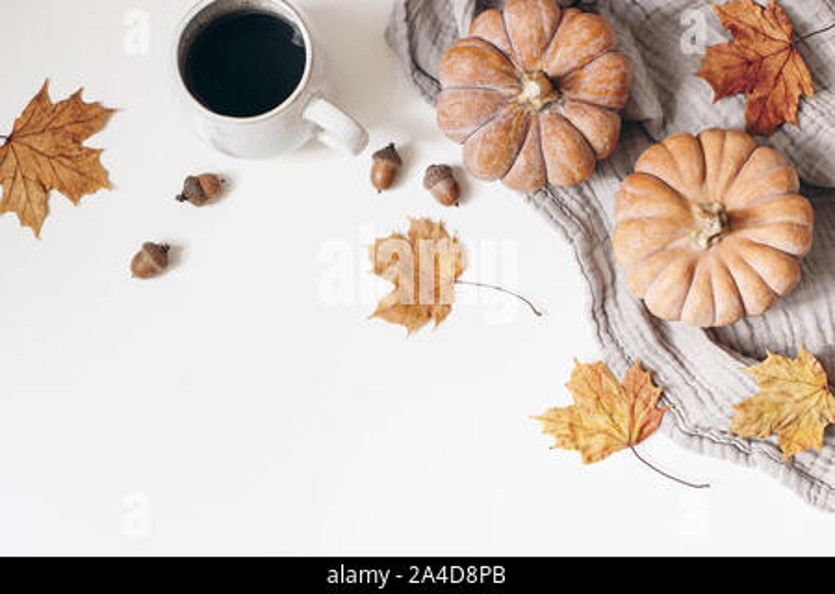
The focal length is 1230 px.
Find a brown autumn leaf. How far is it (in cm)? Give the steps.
Pixel: (605, 413)
Endpoints: (546, 433), (659, 392)
Span in the image = sqrt((659 - 546)^2 + (433 - 392)^2) = 120 px
Actual span ≈ 8.3 cm
Depth = focal length * actual span / span in the image = 1230 * 8.3 / 120 = 85.1 cm
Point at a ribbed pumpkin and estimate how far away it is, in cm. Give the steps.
Pixel: (711, 229)
Endpoints: (626, 273), (798, 182)
Span in the image = sqrt((798 - 626)^2 + (273 - 182)^2) = 195 px
Actual span ≈ 12.2 cm
Depth = focal length * actual span / span in the image = 1230 * 12.2 / 195 = 77.0 cm
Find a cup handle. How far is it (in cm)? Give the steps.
Pixel: (336, 127)
Endpoints: (308, 104), (364, 149)
Span in the image = sqrt((364 - 308)^2 + (149 - 104)^2) = 72 px
Actual span ≈ 4.5 cm
Depth = focal length * actual span / span in the image = 1230 * 4.5 / 72 = 76.9 cm
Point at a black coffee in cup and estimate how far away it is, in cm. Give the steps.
Pixel: (245, 64)
Endpoints: (184, 78), (303, 47)
Span in the image = sqrt((303 - 184)^2 + (78 - 47)^2) = 123 px
Actual span ≈ 7.9 cm
Depth = focal length * actual span / span in the image = 1230 * 7.9 / 123 = 79.0 cm
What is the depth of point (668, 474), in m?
0.848
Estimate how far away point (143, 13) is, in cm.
87.1
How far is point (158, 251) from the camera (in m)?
0.848
